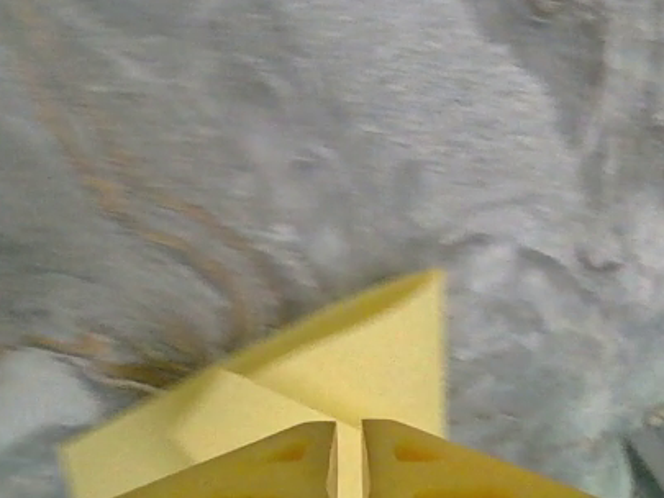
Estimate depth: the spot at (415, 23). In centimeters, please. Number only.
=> 15.3
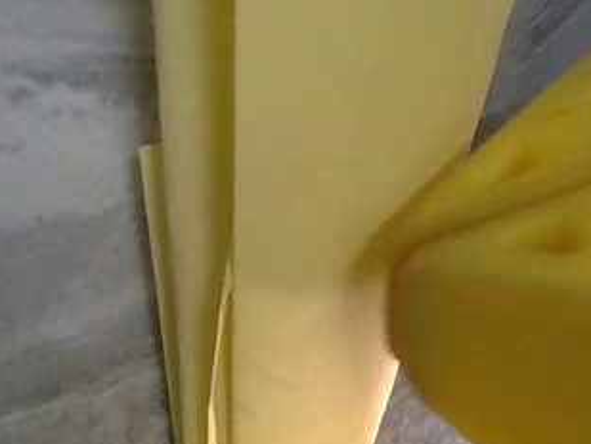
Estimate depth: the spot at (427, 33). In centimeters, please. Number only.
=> 8.2
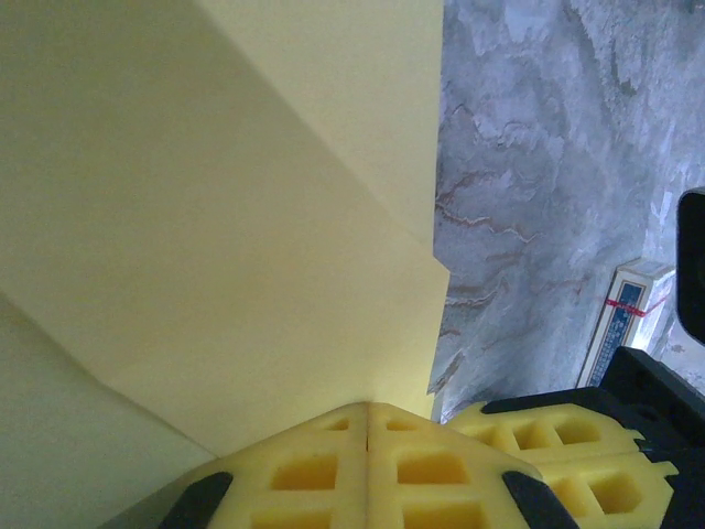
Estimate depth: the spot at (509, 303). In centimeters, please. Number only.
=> 13.4
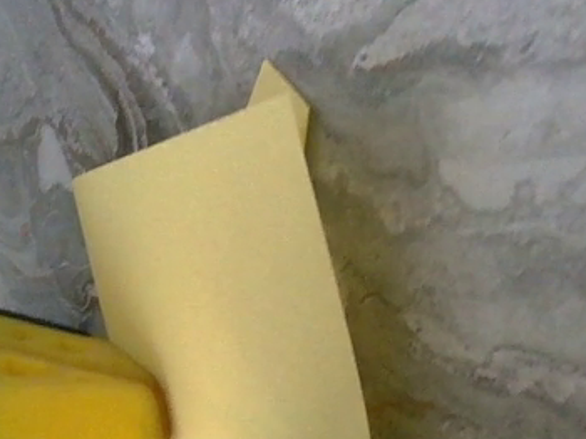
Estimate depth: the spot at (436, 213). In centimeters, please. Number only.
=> 8.4
